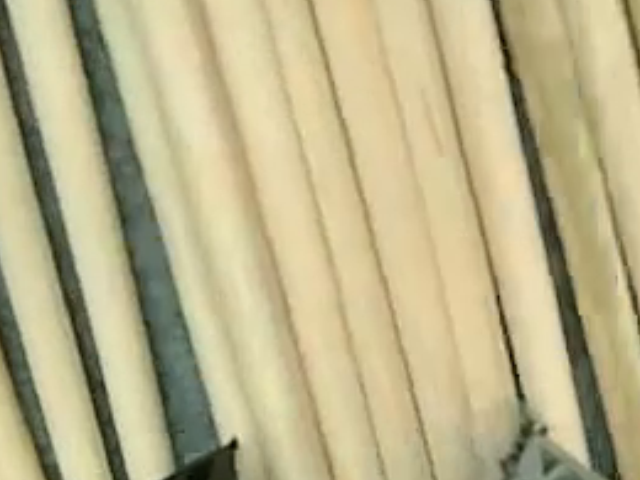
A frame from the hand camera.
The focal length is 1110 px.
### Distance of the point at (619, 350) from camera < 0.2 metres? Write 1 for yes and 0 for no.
1

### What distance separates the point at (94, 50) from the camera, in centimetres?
11.4

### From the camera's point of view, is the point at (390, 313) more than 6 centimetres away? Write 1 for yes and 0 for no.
1

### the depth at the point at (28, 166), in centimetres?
11.8

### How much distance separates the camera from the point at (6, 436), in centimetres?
12.5

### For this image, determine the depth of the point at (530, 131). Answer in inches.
4.6

